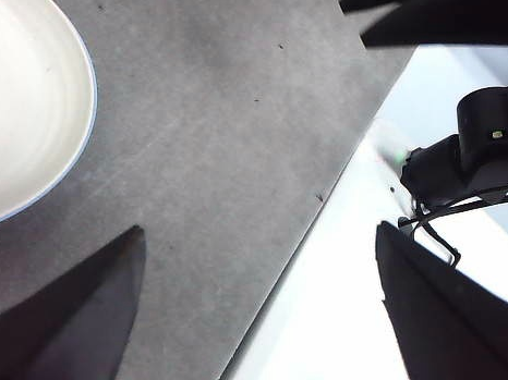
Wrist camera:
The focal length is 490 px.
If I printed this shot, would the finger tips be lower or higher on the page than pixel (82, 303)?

higher

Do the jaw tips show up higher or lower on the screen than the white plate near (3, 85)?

lower

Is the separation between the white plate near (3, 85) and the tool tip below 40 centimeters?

yes

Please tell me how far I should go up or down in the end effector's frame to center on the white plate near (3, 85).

2.2 centimeters down

